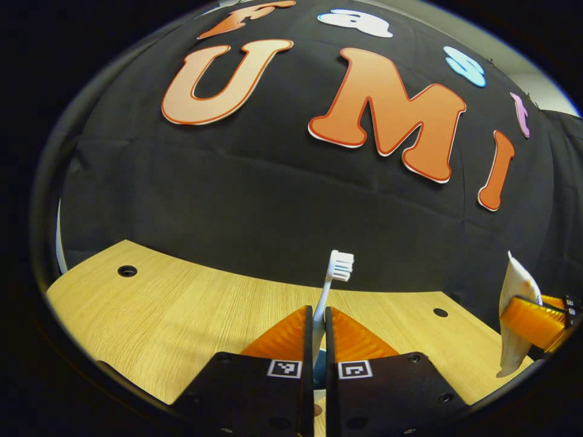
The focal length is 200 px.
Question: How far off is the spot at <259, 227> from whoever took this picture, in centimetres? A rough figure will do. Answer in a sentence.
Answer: In this image, the depth of the spot at <259, 227> is roughly 44 centimetres.

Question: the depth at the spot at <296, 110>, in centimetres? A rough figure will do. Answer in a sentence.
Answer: The spot at <296, 110> lies at roughly 35 centimetres from the camera.

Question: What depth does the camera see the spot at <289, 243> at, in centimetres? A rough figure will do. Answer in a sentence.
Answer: The distance from the camera to the spot at <289, 243> is 45 centimetres.

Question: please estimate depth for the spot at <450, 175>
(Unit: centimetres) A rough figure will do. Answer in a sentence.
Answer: Measured from the camera, the spot at <450, 175> is 38 centimetres away.

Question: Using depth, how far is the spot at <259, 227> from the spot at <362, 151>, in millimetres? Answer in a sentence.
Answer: The direct distance between the spot at <259, 227> and the spot at <362, 151> works out to 300 millimetres.

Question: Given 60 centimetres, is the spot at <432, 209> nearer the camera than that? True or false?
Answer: True

